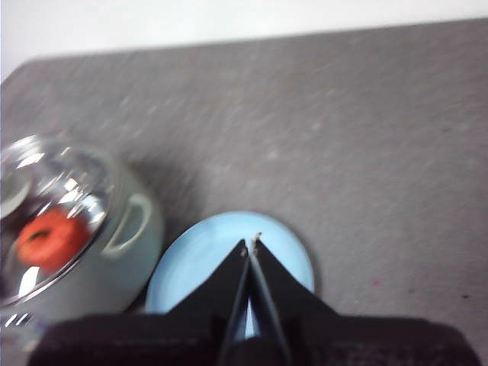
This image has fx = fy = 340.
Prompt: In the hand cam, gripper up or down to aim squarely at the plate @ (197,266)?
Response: Down

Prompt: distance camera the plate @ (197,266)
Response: Around 45.3 cm

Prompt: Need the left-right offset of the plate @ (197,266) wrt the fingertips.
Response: Left: 6.8 cm

